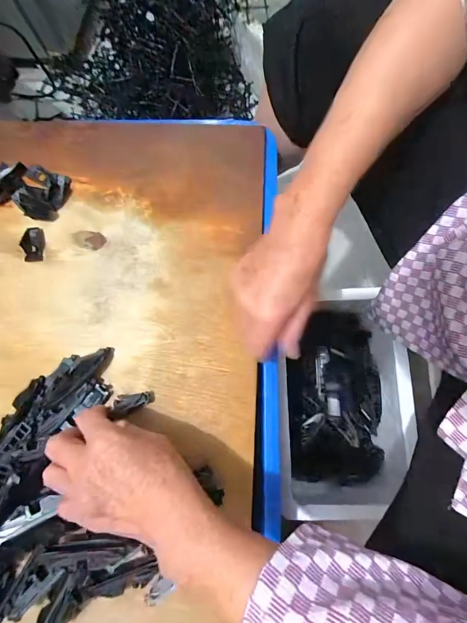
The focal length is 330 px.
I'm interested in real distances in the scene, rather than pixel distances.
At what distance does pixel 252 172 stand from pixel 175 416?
299mm

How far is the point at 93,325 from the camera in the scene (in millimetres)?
369

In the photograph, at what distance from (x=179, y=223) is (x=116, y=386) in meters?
0.200

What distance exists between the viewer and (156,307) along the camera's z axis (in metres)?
0.373

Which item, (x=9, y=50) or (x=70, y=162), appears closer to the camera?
(x=70, y=162)

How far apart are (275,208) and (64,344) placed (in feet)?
0.870

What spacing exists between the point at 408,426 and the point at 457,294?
21.7cm

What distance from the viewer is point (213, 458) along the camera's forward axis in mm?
341

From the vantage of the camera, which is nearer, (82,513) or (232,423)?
(82,513)

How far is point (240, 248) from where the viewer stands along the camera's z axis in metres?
0.386

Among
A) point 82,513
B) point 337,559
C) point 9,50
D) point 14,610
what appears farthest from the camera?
point 9,50

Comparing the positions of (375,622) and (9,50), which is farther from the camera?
(9,50)

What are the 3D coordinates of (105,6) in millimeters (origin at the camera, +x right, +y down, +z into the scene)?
(-246, -586, 640)

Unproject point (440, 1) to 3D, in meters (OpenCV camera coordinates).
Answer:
(0.142, -0.213, 0.228)

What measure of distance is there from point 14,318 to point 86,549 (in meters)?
0.246

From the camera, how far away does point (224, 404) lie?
0.354 m

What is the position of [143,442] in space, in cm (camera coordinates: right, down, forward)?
(-7.2, 10.4, 26.5)

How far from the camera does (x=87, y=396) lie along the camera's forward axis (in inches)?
13.49

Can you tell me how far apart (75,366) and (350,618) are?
0.987 feet

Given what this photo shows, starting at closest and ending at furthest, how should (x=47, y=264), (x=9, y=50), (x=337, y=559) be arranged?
(x=337, y=559)
(x=47, y=264)
(x=9, y=50)

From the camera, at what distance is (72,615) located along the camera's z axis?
0.969ft

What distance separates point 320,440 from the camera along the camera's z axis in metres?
0.509

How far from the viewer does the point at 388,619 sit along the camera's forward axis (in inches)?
7.25
